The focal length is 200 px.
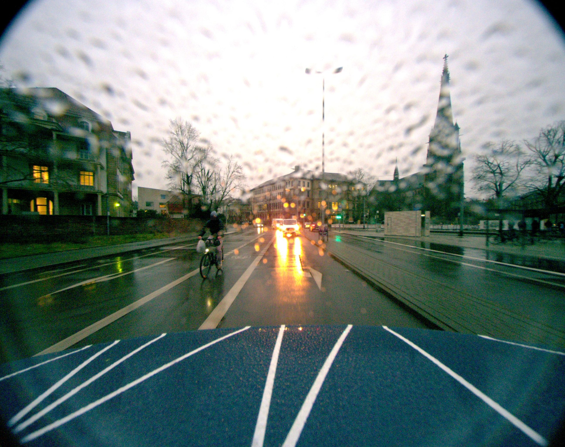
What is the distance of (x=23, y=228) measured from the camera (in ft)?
65.0

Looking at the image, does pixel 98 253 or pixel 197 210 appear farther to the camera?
pixel 197 210

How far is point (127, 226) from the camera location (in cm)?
2508

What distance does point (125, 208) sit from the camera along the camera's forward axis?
141 feet

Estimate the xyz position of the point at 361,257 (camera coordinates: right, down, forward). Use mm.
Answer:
(3242, 1334, 8293)

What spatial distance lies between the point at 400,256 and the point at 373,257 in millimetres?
15590

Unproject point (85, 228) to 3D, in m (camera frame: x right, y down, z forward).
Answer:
(-22.38, 0.32, 22.47)

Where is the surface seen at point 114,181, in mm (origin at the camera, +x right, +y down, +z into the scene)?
(-28533, -7487, 33420)

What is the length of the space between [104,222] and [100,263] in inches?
770

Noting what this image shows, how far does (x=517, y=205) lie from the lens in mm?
47153

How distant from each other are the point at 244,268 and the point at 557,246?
847 inches

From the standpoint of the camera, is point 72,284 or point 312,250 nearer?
point 72,284

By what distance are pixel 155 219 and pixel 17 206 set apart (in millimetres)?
17971

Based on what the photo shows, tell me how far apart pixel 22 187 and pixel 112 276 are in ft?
115

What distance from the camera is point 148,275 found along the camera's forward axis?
6.66m

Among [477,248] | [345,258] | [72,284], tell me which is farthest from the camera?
[477,248]

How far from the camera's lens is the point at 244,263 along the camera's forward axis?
8.24 m

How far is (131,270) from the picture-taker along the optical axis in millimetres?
7529

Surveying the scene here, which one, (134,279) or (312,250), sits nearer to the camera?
(134,279)

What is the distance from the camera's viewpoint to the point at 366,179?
223 ft

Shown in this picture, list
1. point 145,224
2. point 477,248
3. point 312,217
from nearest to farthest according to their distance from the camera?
point 477,248, point 145,224, point 312,217

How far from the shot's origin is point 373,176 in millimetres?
66618

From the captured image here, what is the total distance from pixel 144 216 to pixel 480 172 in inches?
2643
